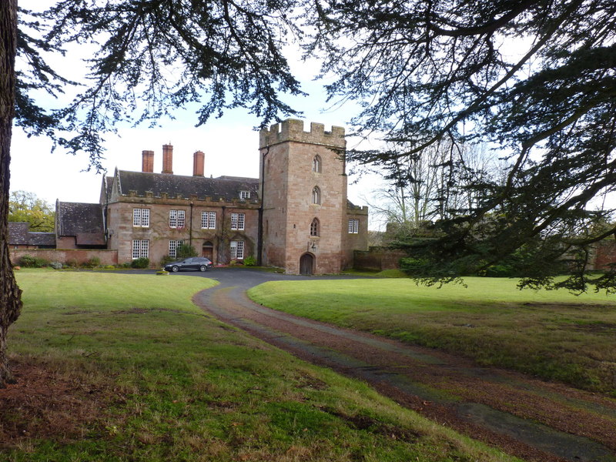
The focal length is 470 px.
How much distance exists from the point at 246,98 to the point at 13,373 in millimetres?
5909

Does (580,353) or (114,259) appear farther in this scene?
(114,259)

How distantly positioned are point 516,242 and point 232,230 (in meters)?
39.8

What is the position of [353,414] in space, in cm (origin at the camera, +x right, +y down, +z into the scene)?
(55, 224, 573)

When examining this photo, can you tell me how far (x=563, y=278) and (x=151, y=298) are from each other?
93.9 feet

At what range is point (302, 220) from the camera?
149 feet

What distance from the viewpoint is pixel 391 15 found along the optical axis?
8031mm

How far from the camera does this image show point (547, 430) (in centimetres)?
676

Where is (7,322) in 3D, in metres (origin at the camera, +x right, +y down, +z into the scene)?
(-3.31, 1.00, 5.18)

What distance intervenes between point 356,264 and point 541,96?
42157mm

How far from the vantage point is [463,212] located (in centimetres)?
1016

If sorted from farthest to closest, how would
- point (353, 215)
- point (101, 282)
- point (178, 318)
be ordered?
1. point (353, 215)
2. point (101, 282)
3. point (178, 318)

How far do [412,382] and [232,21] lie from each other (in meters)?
7.46

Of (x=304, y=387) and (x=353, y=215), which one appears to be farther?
(x=353, y=215)

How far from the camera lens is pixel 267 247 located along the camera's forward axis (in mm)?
47688

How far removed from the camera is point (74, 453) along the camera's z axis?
402 cm

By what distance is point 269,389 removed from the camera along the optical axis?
21.1 feet

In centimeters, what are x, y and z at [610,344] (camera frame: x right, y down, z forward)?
(703, 263, 1091)

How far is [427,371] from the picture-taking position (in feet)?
32.9

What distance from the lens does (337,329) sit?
15.5m

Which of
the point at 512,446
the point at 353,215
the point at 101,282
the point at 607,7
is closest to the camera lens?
the point at 512,446

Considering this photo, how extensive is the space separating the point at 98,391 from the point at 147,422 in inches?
42.3

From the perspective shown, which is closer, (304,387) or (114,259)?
(304,387)
